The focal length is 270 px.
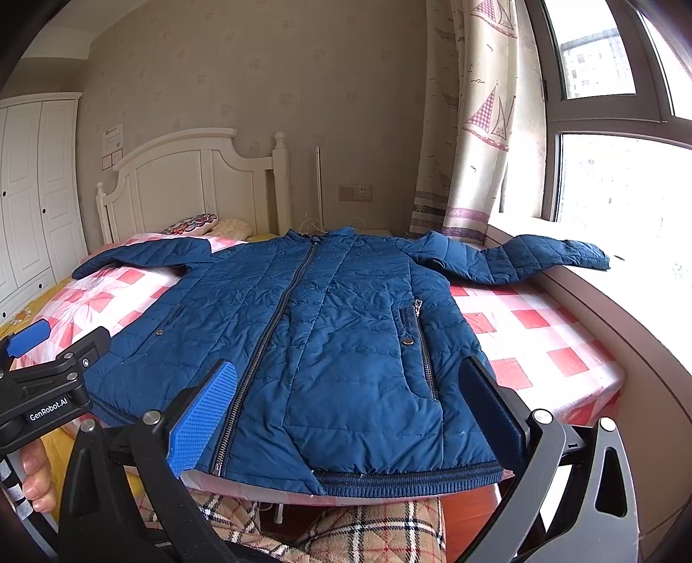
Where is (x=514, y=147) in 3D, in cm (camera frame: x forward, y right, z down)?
(78.3, 64.1, -53.5)

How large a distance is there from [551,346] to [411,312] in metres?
0.22

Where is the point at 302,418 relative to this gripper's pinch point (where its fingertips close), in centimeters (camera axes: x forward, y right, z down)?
(6.8, -3.8, 7.1)

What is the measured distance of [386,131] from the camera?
1217 mm

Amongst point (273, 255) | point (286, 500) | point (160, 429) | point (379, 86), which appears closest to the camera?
point (160, 429)

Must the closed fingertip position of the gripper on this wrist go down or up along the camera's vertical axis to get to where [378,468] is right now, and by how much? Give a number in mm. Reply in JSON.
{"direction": "down", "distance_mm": 102}

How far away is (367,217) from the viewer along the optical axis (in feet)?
4.65

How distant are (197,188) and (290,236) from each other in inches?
40.00

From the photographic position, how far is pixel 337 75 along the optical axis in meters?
1.09

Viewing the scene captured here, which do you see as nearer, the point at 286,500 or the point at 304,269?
the point at 286,500

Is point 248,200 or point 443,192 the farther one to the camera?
point 248,200

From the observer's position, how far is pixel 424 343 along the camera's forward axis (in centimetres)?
29.9

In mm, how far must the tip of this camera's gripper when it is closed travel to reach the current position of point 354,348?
153

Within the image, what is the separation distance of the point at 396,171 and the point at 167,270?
1179 mm

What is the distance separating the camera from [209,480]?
166 millimetres

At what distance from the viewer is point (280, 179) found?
4.209 feet

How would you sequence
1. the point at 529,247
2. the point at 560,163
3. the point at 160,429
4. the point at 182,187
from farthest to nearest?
the point at 182,187, the point at 560,163, the point at 529,247, the point at 160,429

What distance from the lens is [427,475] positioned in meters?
0.16

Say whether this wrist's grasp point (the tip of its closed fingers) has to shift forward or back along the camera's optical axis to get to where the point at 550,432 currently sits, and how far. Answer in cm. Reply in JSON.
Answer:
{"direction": "back", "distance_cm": 7.7}

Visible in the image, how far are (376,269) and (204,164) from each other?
4.354 ft

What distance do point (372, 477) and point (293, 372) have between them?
0.401ft

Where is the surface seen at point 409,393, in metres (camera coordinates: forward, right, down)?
(0.220, 0.054, 0.095)

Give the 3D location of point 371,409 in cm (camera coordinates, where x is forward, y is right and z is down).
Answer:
(20.2, 1.9, 10.1)

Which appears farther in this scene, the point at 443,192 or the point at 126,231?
the point at 126,231

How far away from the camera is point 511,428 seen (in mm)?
61

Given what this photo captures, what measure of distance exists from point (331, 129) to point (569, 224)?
3.946 feet

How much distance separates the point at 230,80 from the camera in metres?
1.08
